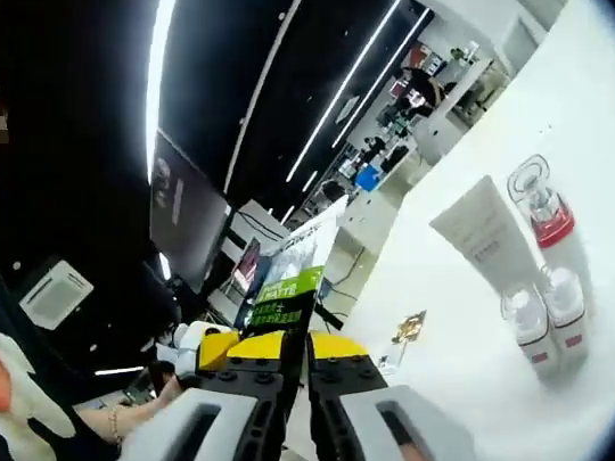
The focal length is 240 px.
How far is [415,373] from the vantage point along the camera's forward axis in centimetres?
28.5

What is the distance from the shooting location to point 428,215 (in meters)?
0.709

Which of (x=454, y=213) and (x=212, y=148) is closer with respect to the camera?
(x=454, y=213)

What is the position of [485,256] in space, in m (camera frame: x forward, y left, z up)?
(0.149, -0.139, -0.021)

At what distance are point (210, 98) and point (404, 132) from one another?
164.35 inches

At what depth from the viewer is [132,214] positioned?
2.403 m

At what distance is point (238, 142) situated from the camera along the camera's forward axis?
3278 mm

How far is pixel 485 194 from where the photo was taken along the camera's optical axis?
0.132 metres

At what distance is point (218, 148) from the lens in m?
3.098

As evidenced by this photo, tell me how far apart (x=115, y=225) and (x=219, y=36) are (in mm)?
2428

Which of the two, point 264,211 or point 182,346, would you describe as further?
point 264,211

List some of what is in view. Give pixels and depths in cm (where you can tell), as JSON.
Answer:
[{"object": "clear-capped red-collared bottle", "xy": [550, 221]}, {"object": "white tube", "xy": [480, 235], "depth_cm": 14.6}]

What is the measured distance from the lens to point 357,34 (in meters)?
3.150

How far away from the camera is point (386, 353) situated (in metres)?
0.390

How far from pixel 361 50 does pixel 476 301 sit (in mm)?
5024

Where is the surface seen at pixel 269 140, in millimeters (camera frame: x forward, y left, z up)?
(4060, 671, 1608)

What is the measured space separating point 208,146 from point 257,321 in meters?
3.286

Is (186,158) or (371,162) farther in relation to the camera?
(371,162)
